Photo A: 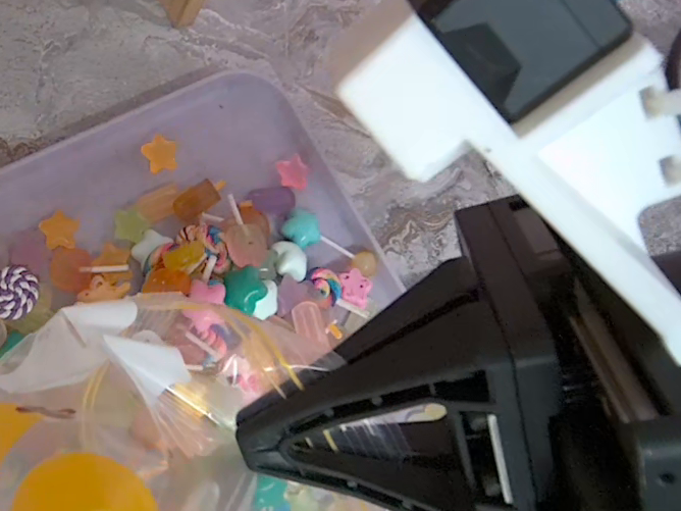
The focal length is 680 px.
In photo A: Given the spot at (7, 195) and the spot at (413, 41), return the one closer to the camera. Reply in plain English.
Of the spot at (7, 195) and the spot at (413, 41), the camera is closer to the spot at (413, 41).
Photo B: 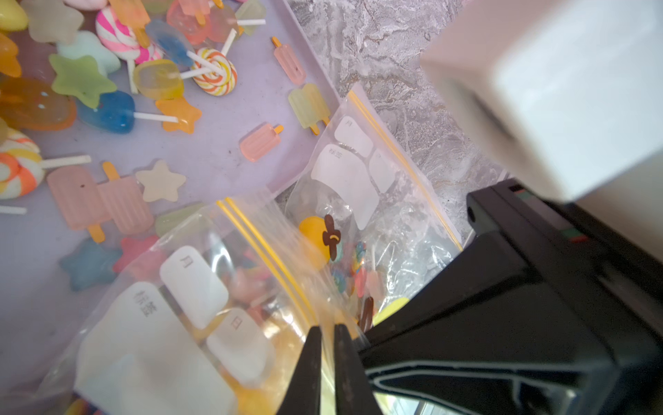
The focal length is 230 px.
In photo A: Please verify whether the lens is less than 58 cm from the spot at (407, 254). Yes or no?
yes
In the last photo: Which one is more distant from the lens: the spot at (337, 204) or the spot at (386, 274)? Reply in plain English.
In terms of distance to the camera, between the spot at (337, 204) and the spot at (386, 274) the larger belongs to the spot at (386, 274).
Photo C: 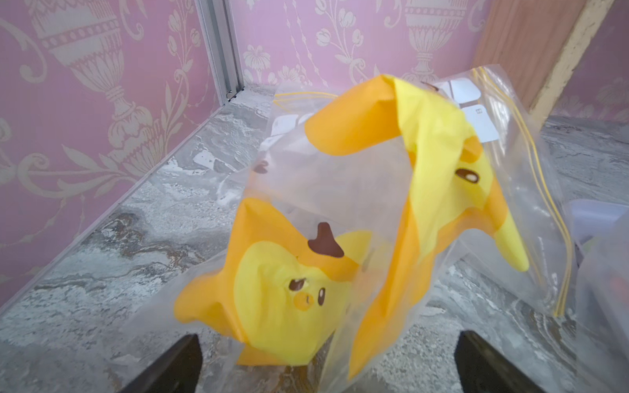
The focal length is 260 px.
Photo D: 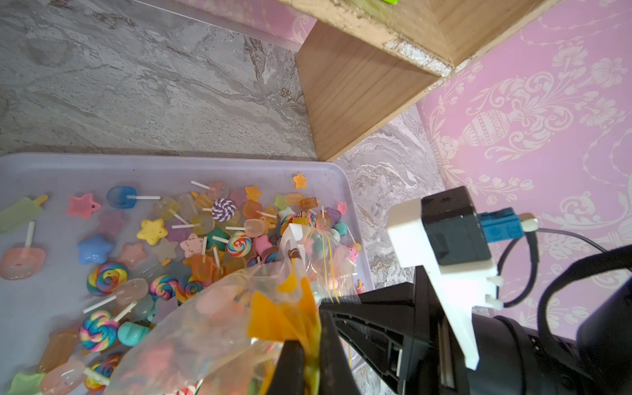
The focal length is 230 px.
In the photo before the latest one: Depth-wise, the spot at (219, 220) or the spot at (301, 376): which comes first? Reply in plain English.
From the camera's viewpoint, the closer of the spot at (219, 220) and the spot at (301, 376) is the spot at (301, 376).
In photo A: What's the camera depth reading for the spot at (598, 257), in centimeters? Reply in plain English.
Looking through the camera, the spot at (598, 257) is about 16.6 cm away.
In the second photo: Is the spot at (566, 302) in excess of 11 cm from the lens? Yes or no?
no
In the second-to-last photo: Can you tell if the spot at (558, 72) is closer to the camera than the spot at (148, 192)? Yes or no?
yes
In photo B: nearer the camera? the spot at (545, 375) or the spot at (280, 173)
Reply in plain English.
Looking at the spot at (545, 375) and the spot at (280, 173), the camera sits closer to the spot at (545, 375).
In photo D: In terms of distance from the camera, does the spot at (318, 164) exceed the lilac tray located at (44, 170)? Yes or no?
yes
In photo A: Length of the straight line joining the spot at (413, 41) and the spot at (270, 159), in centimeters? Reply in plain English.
The spot at (413, 41) and the spot at (270, 159) are 28.1 cm apart.
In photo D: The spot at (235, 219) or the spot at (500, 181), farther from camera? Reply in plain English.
Checking the spot at (235, 219) against the spot at (500, 181), the farther from the camera turns out to be the spot at (500, 181).
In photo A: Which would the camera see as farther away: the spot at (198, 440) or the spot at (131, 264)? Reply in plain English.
For the spot at (198, 440) versus the spot at (131, 264), the deeper object is the spot at (131, 264).
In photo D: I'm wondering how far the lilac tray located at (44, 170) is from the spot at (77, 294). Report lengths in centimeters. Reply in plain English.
Measured in 3D, the distance from the spot at (77, 294) to the lilac tray located at (44, 170) is 10.4 cm.
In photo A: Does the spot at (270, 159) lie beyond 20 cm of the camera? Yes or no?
yes
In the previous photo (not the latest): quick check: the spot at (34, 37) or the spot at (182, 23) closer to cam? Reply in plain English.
Weighing the spot at (34, 37) against the spot at (182, 23) for camera distance, the nearer is the spot at (34, 37).
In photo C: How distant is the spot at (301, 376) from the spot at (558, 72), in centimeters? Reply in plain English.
As the crow flies, the spot at (558, 72) to the spot at (301, 376) is 24.0 cm.
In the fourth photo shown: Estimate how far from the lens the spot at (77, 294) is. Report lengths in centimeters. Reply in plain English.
Looking through the camera, the spot at (77, 294) is about 18.2 cm away.
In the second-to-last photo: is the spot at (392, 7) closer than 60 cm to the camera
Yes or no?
yes
